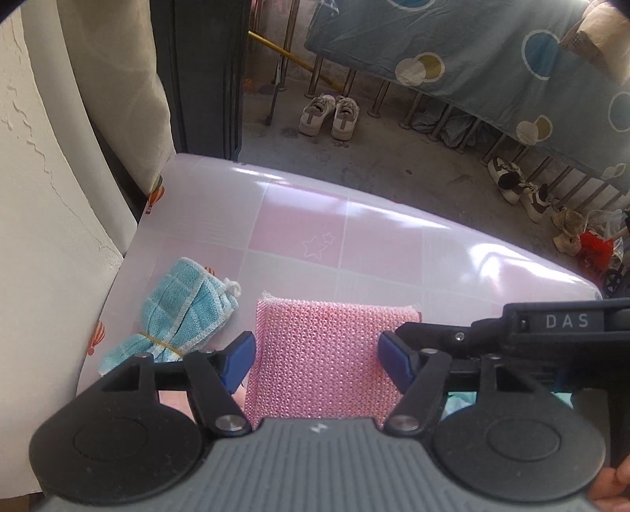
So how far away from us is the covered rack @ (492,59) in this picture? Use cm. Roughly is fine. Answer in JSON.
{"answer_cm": 74}
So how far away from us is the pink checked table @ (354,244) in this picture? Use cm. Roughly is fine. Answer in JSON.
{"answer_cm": 32}
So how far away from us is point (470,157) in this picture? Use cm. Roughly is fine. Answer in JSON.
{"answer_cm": 118}
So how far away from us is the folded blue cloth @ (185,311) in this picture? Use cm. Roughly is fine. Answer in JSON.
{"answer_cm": 22}
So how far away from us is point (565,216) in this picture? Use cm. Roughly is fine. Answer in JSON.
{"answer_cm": 105}
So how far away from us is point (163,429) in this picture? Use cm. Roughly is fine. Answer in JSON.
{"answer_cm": 5}
